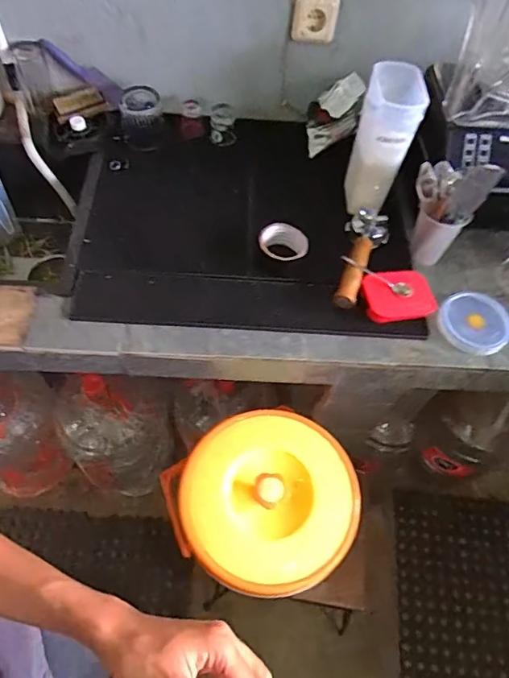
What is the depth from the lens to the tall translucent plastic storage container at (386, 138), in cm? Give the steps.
Edge pixels: (397, 61), (354, 215)
Physical span parallel to the image plane: about 28.7 cm
Apparent span = sqrt((397 - 354)^2 + (215 - 61)^2) = 160 px
Focal length: about 500 px
Distance = focal length * physical span / apparent span = 500 * 28.7 / 160 = 89.7 cm
